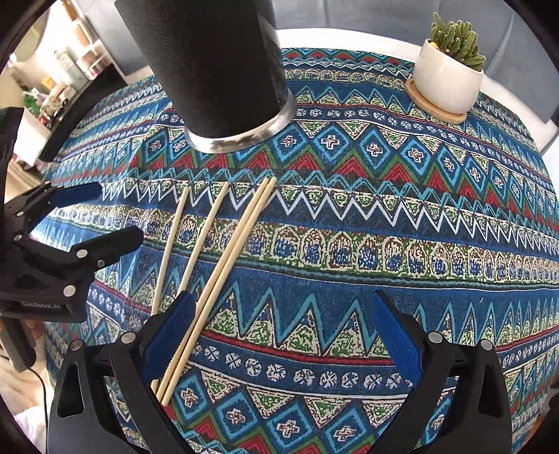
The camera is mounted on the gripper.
Depth reading at the point at (288, 123)? Reply in plain English. About 17.7 centimetres.
Which is at a greater distance from the camera, the point at (446, 277) or the point at (131, 197)? Reply in plain English. The point at (131, 197) lies farther out.
Let me know the depth of the point at (261, 292). Reply in plain English. Close to 13.0 centimetres.
